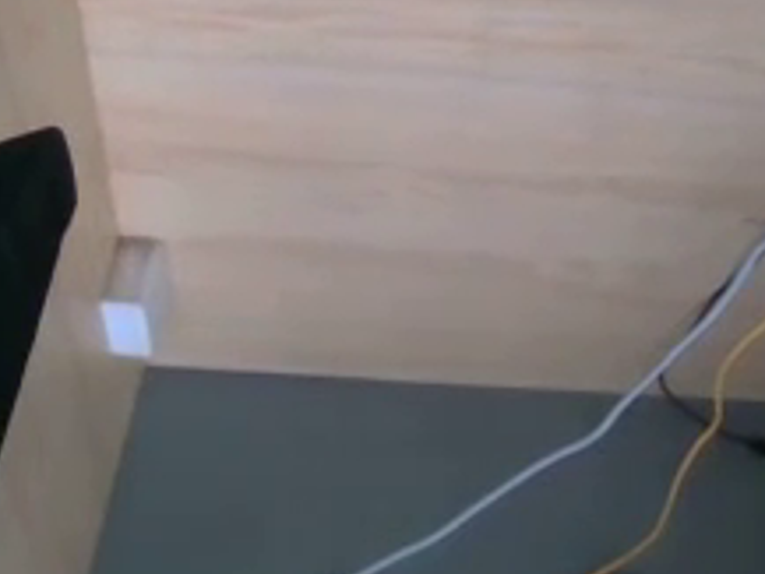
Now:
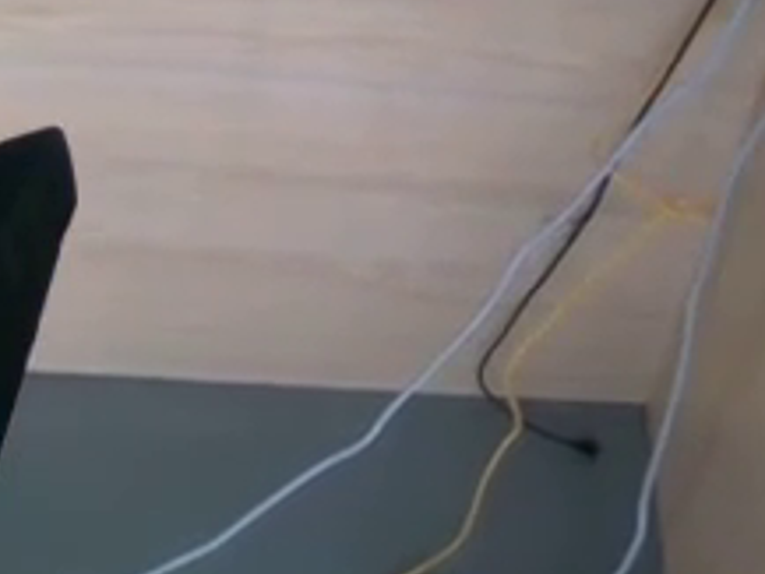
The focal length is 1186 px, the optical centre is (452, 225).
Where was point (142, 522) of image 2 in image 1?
[335, 522]
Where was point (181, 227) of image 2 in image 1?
[384, 228]
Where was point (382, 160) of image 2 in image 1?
[597, 160]
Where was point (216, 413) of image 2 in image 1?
[394, 413]
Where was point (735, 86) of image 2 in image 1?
out of view
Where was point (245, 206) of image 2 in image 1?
[451, 206]
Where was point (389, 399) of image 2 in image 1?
[563, 397]
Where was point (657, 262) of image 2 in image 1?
out of view
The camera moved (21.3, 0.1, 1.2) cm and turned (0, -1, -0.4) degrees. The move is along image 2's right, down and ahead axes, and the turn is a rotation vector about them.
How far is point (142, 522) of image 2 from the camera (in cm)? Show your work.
In image 1: (335, 522)
Lens distortion: small
Without the rotation = (335, 522) rotated by (0, 1, 0.4) degrees = (354, 521)
Disparity in x = 354 - 142 = 212 px
Pixels from centre = 354 - 452 = -98 px
Depth = (focal length * move right - pixels from centre * move ahead) / disparity = (1186 * 21.3 - (-98) * 1.2) / 212 = (25261.8 - (-117.6)) / 212 = 25379.4 / 212 = 119.7 cm
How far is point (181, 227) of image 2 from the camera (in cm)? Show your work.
In image 1: (384, 228)
Lens distortion: small
Without the rotation = (384, 228) rotated by (0, 1, 0.4) degrees = (405, 228)
Disparity in x = 405 - 181 = 224 px
Pixels from centre = 405 - 452 = -47 px
Depth = (focal length * move right - pixels from centre * move ahead) / disparity = (1186 * 21.3 - (-47) * 1.2) / 224 = (25261.8 - (-56.4)) / 224 = 25318.2 / 224 = 113.0 cm
